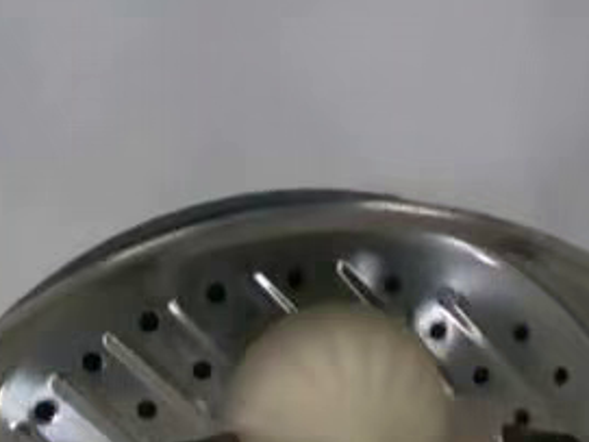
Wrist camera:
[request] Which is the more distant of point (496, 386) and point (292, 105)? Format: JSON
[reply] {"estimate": "point (292, 105)"}
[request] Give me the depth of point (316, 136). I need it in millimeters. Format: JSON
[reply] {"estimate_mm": 401}
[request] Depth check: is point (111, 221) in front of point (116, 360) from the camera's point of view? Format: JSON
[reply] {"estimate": false}
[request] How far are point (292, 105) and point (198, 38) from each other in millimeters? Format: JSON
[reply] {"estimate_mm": 59}
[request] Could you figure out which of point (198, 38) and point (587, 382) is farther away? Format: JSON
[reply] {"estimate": "point (198, 38)"}
